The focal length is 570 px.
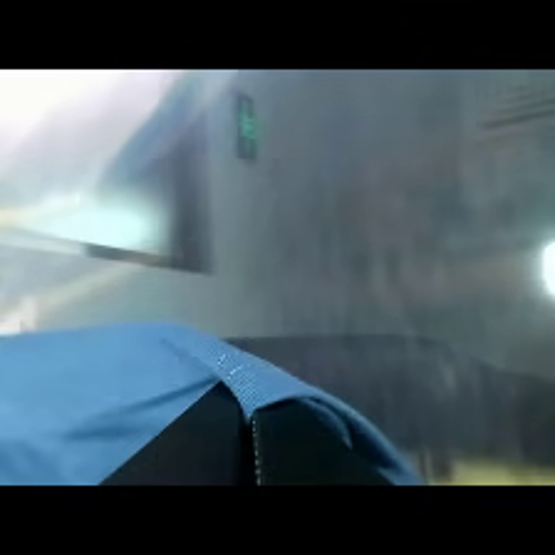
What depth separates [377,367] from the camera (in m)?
0.26

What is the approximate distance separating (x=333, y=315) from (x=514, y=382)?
8.4 centimetres

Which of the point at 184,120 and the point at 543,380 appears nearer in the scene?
the point at 543,380

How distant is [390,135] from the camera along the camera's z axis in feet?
0.86

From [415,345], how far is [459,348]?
1.9 cm

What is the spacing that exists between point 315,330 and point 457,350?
0.07 m

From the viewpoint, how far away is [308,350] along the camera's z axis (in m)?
0.28

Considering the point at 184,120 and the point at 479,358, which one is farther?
the point at 184,120

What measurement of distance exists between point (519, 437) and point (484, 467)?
1.8 centimetres

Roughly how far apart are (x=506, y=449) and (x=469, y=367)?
3.5 centimetres

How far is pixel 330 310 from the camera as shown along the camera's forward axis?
10.79 inches

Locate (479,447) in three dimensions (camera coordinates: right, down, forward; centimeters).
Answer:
(9.7, 5.7, 23.3)

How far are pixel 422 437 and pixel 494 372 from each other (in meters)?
0.04

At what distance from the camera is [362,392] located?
0.26 metres

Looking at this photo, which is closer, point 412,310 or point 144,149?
point 412,310

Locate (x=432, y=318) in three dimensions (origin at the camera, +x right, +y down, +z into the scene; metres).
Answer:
(0.083, 0.004, 0.247)

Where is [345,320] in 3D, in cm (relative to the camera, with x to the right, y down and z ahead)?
(5.0, 0.6, 26.9)

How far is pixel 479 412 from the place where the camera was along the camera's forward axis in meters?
0.23

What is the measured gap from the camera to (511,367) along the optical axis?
0.748ft

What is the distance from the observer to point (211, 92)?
1.059 feet

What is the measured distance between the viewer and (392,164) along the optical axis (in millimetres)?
260
